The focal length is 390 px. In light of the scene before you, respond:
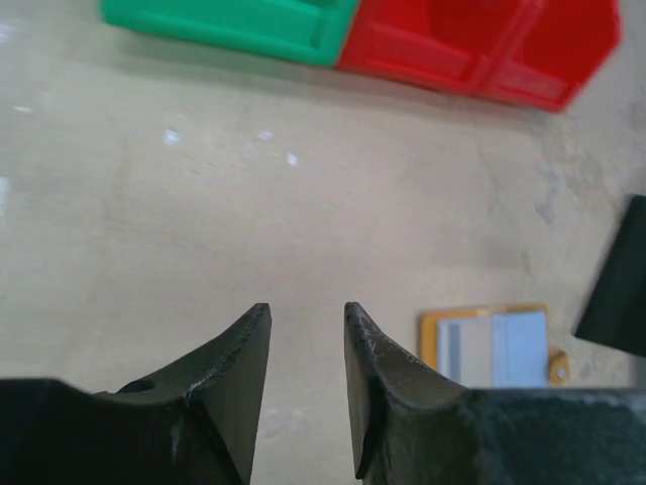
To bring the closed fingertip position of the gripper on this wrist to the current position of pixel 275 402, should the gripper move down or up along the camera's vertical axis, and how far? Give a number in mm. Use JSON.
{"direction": "down", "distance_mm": 67}

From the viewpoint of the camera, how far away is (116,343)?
19.1 centimetres

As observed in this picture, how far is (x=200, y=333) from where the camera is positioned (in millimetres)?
211

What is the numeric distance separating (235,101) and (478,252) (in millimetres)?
223

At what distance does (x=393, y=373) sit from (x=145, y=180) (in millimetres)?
172

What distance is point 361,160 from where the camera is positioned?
0.27 meters

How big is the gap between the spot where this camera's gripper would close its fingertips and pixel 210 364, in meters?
0.07

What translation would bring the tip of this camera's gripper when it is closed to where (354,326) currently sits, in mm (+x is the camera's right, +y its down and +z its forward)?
(16, -1, -34)

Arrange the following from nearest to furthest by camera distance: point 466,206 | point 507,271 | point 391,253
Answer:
point 391,253, point 466,206, point 507,271

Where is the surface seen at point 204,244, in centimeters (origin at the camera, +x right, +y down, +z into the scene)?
(-6.8, -0.1, 21.5)

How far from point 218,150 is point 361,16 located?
10.7cm

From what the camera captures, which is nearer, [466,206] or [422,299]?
[422,299]

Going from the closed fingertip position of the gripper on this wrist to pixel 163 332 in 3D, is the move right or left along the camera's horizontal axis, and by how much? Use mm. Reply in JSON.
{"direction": "left", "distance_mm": 77}

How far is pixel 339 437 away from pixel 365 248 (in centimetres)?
12.4

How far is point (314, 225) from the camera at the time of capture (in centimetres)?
25.0

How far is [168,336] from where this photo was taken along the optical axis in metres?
0.20

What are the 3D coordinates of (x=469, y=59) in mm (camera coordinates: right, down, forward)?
(97, -128, 267)

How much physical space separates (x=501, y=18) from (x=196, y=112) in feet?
0.69

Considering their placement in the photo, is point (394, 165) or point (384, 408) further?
point (394, 165)

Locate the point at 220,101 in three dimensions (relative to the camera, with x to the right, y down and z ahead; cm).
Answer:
(-6.1, -8.2, 22.3)

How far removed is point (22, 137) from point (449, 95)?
28.7 centimetres

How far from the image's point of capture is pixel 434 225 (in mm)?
302

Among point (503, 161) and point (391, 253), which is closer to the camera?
point (391, 253)

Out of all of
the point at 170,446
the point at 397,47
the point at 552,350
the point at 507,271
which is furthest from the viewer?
the point at 552,350

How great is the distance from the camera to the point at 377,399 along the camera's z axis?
0.220ft

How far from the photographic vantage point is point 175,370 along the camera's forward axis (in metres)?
0.08

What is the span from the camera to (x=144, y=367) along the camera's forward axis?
196 millimetres
